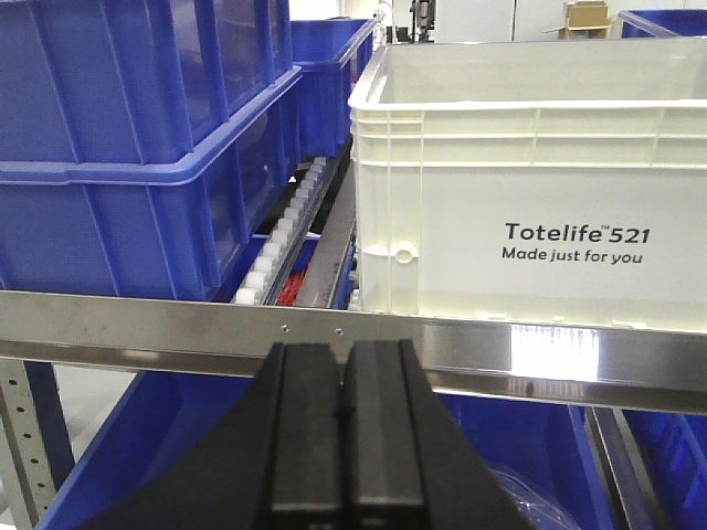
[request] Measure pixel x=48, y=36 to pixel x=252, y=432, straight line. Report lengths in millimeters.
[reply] about 471 mm
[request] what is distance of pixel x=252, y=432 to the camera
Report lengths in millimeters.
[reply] about 85 mm
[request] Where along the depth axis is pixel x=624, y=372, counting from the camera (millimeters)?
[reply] about 415 mm
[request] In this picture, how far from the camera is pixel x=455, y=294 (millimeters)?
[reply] about 481 mm
